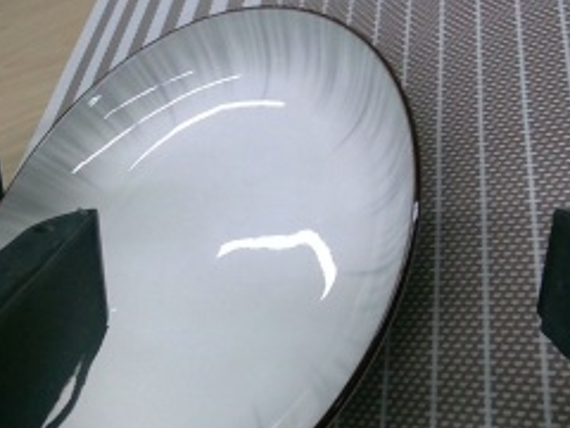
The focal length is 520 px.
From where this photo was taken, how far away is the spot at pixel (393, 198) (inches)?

About 5.7 inches

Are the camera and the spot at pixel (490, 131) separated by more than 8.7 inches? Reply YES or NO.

NO

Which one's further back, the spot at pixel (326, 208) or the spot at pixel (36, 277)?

The spot at pixel (326, 208)

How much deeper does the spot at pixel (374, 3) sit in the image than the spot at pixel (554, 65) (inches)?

About 2.1 inches

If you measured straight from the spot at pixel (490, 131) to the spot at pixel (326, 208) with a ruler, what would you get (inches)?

About 2.2 inches

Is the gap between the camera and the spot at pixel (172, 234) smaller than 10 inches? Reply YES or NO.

YES

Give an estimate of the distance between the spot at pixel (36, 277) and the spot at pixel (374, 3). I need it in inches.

About 7.3 inches

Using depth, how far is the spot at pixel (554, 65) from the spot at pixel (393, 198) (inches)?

About 2.7 inches

